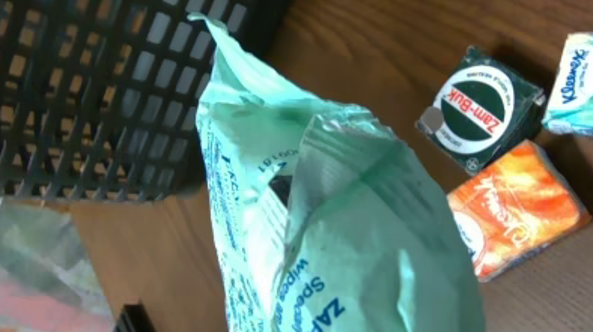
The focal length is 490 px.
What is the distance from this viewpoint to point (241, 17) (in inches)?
18.90

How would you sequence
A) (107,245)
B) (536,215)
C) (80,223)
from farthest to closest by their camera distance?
(80,223) → (107,245) → (536,215)

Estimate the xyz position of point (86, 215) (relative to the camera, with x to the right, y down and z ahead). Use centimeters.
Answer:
(-34.7, 8.3, 81.8)

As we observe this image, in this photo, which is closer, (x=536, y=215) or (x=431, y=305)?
(x=431, y=305)

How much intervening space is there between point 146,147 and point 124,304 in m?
0.275

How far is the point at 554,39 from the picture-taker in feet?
0.971

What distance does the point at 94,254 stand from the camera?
765 millimetres

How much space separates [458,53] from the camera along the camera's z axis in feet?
1.134

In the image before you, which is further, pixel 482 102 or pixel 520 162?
pixel 482 102

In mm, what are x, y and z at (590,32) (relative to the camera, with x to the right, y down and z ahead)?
(170, -77, 281)

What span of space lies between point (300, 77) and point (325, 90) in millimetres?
42

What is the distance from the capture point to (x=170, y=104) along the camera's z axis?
483 mm

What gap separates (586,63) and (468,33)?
0.106m

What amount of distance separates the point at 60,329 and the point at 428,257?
1147mm

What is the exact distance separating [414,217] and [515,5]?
0.305m

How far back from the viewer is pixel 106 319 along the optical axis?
107.2 centimetres

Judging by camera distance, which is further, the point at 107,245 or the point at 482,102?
the point at 107,245

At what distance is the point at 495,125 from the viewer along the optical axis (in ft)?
0.940

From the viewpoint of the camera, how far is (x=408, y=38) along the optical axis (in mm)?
382

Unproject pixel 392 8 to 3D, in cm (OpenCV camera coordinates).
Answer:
(7.8, -12.7, 40.3)

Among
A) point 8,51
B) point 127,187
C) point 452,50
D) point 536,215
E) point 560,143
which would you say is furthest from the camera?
point 127,187

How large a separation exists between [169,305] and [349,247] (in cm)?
55.1

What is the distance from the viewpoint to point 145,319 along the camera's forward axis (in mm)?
600
